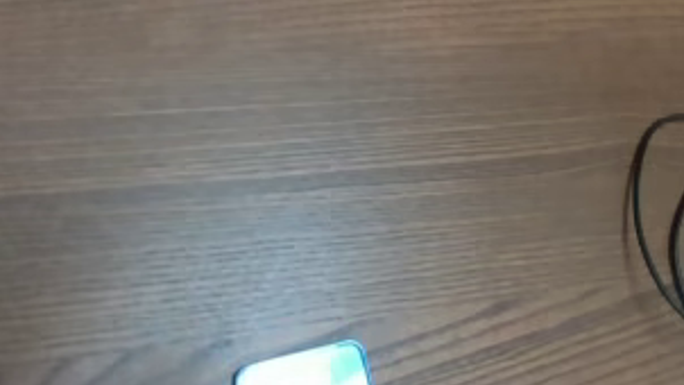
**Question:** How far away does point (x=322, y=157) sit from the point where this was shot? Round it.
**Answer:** 46 cm

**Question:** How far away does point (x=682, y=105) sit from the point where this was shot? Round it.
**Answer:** 56 cm

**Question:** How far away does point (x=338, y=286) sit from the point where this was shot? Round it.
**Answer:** 44 cm

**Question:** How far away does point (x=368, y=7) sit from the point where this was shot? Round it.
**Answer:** 50 cm

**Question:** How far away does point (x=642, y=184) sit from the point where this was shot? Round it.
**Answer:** 53 cm

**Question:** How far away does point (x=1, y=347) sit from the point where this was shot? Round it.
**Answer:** 39 cm

